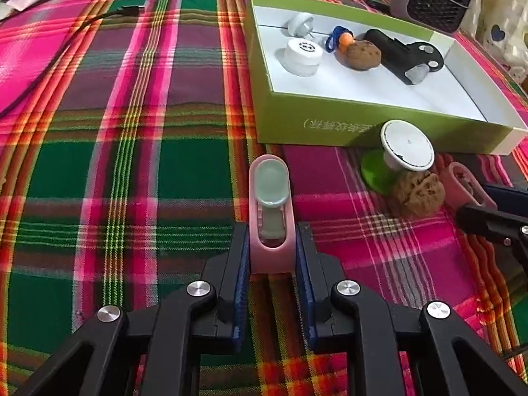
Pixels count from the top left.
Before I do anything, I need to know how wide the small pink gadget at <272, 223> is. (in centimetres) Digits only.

1.7

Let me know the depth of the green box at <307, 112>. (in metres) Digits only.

0.147

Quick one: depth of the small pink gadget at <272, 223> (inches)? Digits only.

4.5

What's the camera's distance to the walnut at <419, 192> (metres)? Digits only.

0.133

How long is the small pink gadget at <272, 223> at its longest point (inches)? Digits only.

2.0

